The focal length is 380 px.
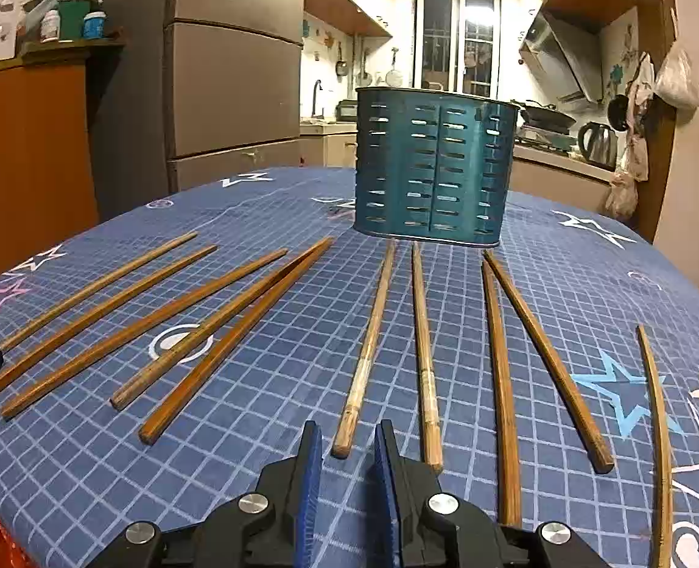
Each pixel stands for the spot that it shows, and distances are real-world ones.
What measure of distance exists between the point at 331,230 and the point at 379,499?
285 millimetres

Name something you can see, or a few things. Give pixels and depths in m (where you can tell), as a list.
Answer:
- curved chopstick (661, 467)
- holder (433, 175): 0.320 m

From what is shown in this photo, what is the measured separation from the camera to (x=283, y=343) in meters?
0.19

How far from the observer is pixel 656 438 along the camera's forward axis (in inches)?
4.67

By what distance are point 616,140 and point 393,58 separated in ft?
7.71

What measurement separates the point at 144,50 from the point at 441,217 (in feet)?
2.84

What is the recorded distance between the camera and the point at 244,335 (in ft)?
0.62

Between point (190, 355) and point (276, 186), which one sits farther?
point (276, 186)

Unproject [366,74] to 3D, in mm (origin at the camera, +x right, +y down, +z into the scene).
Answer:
(156, -1940, 3071)

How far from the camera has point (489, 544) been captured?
0.05 metres

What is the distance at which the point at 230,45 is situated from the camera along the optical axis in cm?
80.6

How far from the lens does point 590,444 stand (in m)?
0.12

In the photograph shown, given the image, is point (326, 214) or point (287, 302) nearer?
point (287, 302)

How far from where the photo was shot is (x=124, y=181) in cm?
86.8

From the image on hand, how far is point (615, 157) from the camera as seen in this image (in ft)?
4.17

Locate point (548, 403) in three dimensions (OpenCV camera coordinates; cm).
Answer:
(9.1, 5.1, 14.7)

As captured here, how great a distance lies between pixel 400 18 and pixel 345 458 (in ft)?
12.12

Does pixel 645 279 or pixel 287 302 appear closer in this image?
pixel 287 302
